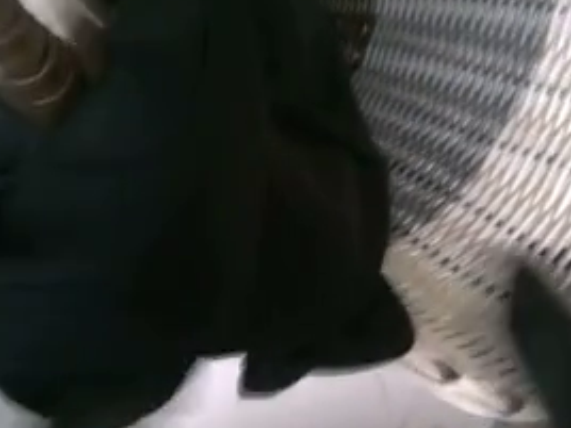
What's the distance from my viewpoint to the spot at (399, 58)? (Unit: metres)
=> Approx. 0.485 m
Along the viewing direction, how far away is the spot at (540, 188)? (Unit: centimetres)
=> Approx. 36.8 cm
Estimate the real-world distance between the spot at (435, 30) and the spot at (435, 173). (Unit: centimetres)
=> Approx. 9.8 cm
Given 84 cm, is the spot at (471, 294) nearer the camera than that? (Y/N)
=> Y
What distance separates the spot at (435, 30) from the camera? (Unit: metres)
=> Approx. 0.457 m
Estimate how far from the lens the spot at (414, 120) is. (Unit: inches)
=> Approx. 18.1 in
